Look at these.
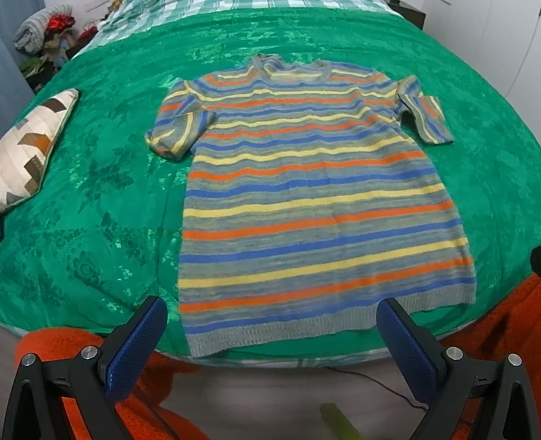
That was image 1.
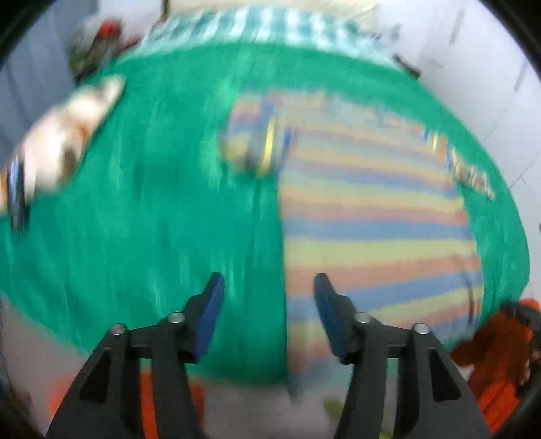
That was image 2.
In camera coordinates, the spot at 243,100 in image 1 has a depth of 40.6 cm.
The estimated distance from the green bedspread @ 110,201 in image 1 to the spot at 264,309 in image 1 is 27.1 cm.
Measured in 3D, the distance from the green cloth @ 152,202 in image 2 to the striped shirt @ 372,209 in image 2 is 31.4 cm.
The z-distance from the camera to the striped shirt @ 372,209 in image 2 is 27.8 cm.
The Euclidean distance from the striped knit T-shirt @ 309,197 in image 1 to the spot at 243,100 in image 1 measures 22.8 cm.
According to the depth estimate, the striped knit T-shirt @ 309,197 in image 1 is 31.0 cm from the camera.
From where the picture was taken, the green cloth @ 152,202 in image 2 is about 25.9 cm away.
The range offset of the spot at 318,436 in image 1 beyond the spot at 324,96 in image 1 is 11.5 cm.
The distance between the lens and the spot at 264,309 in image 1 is 26.4 cm.
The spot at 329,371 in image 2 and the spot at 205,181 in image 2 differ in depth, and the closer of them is the spot at 329,371 in image 2.
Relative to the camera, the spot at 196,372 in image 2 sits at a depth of 16.8 cm.
